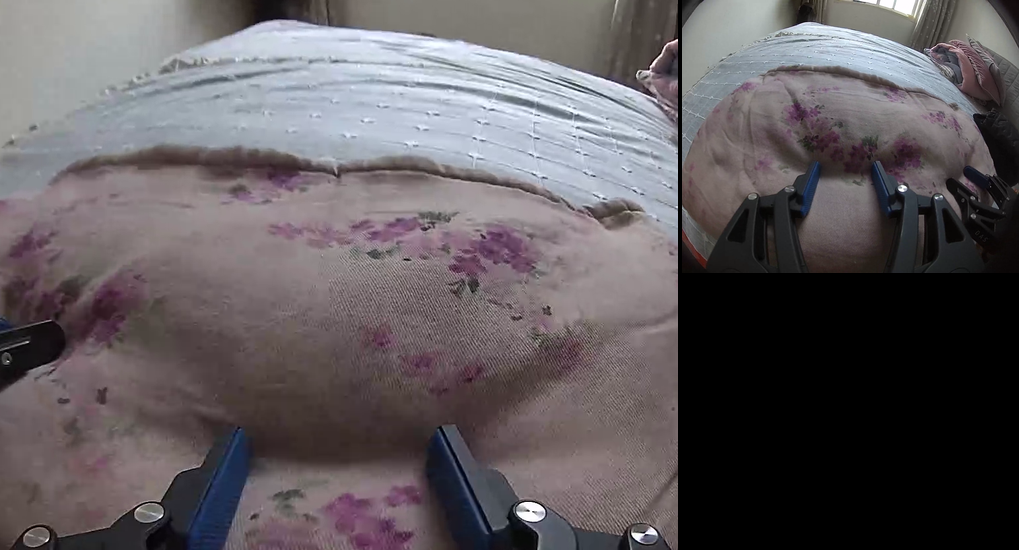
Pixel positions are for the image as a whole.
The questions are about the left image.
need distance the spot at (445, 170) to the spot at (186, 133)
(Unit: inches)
Roughly 15.7 inches.
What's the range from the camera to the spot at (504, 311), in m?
Roughly 0.152 metres.
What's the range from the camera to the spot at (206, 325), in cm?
Roughly 14.6 centimetres.
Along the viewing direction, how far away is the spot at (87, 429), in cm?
Roughly 11.5 centimetres.
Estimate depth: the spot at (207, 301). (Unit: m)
Roughly 0.155 metres.
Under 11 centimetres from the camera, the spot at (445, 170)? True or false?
False.
